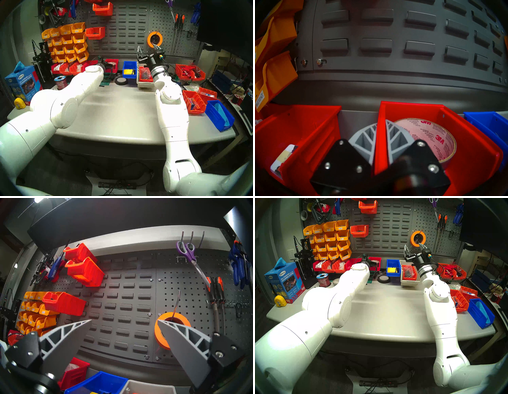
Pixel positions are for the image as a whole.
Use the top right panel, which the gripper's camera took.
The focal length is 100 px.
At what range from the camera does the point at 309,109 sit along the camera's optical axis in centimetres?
15.4

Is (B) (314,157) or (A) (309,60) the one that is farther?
(A) (309,60)

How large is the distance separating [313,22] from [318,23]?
0.013 m

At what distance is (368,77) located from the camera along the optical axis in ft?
0.555

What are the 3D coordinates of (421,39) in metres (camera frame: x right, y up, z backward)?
(0.067, 0.099, -0.149)

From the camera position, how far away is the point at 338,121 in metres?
0.160

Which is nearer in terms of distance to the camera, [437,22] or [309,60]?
[437,22]

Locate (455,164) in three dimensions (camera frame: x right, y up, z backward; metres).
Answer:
(0.101, -0.090, -0.105)

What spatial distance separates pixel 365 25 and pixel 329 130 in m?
0.171

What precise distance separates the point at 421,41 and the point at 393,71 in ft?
0.227

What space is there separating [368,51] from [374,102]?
0.347ft

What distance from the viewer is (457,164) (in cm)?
10.1

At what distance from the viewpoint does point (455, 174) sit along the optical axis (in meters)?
0.098

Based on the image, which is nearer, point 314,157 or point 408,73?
point 314,157

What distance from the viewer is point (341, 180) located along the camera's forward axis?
0.045m

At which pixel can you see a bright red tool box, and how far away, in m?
(466, 142), 0.098 m

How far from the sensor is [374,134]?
94mm

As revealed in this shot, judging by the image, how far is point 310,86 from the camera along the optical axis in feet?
0.604
